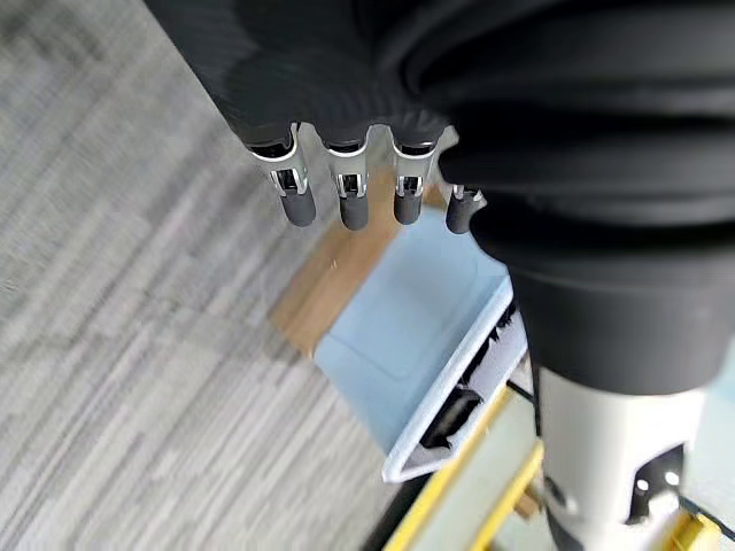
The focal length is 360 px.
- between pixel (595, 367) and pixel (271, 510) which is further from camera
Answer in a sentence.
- It would be pixel (271, 510).
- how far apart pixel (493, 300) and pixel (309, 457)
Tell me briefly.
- About 84.0 cm, straight-line.
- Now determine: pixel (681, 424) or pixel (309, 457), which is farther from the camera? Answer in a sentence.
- Pixel (309, 457) is further away.
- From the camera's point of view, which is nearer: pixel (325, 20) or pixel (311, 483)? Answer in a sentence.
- Pixel (325, 20) is the nearer one.
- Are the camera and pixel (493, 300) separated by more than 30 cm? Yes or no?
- yes
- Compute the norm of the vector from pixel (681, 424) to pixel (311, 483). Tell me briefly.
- About 130.4 cm, straight-line.
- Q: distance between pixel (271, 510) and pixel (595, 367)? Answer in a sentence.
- They're about 127.0 cm apart.
